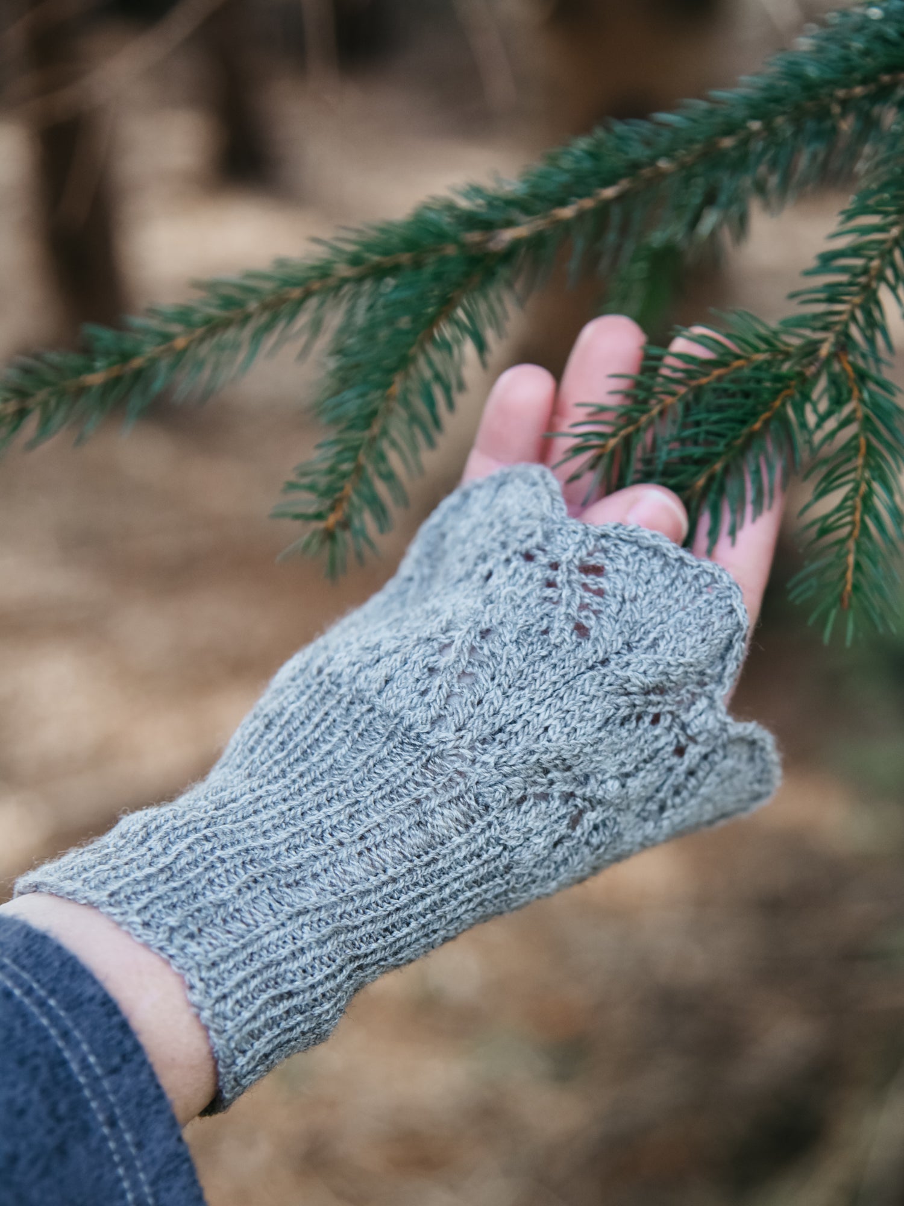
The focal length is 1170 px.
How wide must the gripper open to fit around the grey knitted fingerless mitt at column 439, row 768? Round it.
8 centimeters
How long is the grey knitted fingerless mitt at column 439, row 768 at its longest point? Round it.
17 centimeters
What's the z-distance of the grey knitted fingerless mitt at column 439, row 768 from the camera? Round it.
29 centimeters
